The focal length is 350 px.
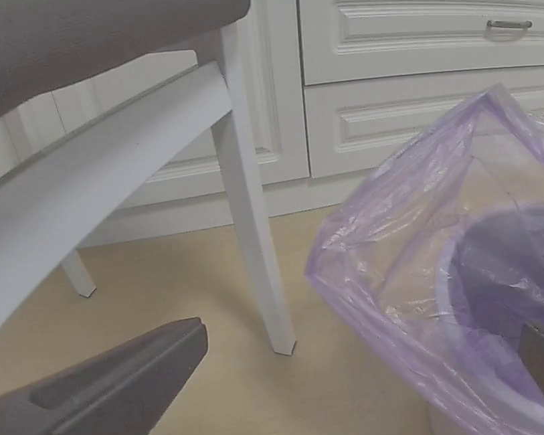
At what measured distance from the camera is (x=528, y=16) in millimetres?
465

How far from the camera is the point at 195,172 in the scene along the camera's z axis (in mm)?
617

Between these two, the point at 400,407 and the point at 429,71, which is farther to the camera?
the point at 429,71

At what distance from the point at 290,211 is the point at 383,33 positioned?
385mm

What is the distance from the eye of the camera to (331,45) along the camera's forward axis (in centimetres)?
49.5

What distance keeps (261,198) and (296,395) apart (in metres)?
0.267

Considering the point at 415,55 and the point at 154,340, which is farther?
the point at 415,55

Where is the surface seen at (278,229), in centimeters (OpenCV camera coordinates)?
(1.2, 2.4, 68.4)

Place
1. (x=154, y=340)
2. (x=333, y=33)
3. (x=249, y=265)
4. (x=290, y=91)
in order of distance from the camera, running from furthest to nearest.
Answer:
(x=290, y=91) → (x=333, y=33) → (x=249, y=265) → (x=154, y=340)

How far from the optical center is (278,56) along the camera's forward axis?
0.504 meters

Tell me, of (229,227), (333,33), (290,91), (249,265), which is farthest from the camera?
(229,227)

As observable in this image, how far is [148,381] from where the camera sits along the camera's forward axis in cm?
8.1

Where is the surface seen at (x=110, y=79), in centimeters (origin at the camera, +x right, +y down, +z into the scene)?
(-25.9, -20.0, 50.3)

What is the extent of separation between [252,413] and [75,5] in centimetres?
45.0

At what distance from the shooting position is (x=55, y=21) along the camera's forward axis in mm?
98

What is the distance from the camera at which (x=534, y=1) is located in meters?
0.445

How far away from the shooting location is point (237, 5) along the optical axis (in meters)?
0.194

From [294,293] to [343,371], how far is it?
0.153m

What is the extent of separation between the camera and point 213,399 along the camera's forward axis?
0.445 metres

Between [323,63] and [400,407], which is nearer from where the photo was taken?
[400,407]

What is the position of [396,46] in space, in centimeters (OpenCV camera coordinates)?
(19.9, -28.2, 50.0)

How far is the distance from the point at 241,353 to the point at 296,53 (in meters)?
0.450

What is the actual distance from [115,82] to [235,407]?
487 millimetres
